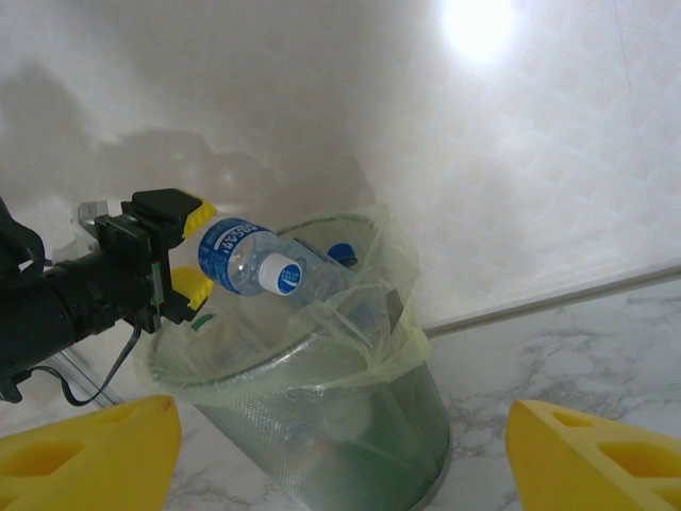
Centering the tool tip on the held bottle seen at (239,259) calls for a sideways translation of 8.8 cm left.
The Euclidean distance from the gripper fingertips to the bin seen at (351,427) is 30.0 cm.
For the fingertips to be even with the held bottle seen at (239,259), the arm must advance 25.2 cm.
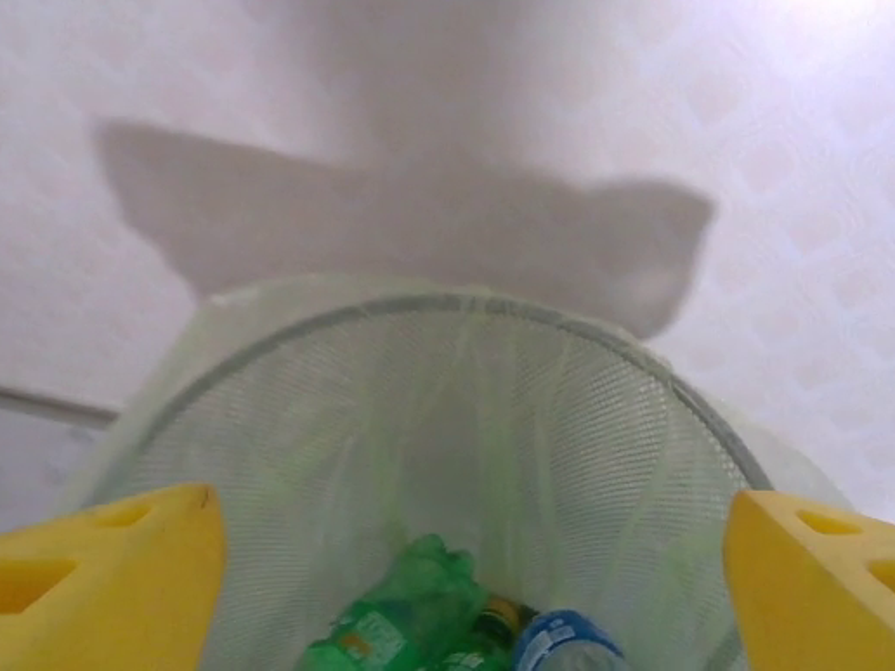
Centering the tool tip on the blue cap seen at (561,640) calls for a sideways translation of 4.8 cm right.
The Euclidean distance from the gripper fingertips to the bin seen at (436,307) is 24.7 cm.
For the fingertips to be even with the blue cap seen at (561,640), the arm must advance 18.6 cm.
